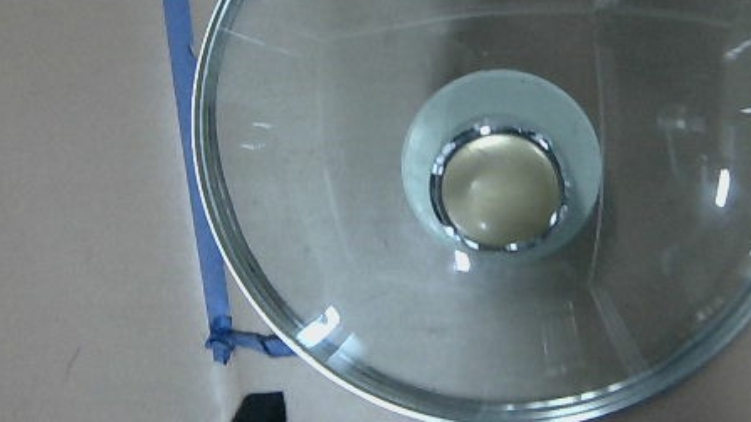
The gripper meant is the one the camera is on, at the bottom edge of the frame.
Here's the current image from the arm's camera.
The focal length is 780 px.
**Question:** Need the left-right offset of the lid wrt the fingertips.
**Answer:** 31 millimetres to the right.

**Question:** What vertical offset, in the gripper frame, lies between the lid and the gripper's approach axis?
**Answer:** 61 millimetres up.

